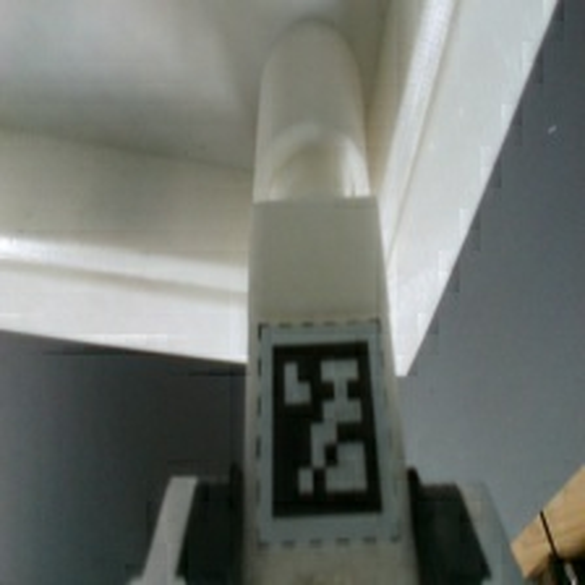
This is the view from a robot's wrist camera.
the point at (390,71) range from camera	11.4 cm
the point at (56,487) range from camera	26.6 cm
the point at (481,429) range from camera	23.8 cm
